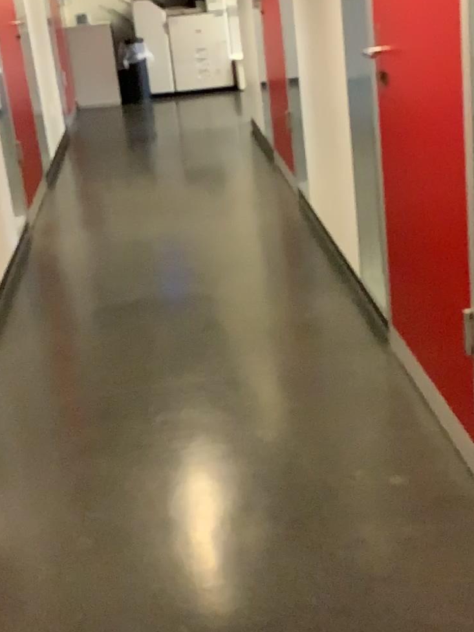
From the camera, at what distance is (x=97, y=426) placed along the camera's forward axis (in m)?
3.27

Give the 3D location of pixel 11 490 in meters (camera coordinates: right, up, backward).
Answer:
(-0.64, -0.49, -2.96)

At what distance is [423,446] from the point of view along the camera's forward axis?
2.93m

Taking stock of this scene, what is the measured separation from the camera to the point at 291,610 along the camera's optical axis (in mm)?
2316

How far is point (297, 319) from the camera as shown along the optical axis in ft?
12.9

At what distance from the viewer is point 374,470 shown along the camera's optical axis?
2.84m

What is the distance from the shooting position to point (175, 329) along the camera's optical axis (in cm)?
397

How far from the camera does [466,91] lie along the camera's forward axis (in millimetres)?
2430

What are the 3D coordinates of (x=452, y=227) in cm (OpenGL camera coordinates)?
(57, 23, -267)

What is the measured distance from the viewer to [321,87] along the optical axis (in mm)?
4421

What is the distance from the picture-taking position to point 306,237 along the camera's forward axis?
4956 mm

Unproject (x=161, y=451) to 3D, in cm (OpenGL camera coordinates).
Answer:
(-22, -40, -307)
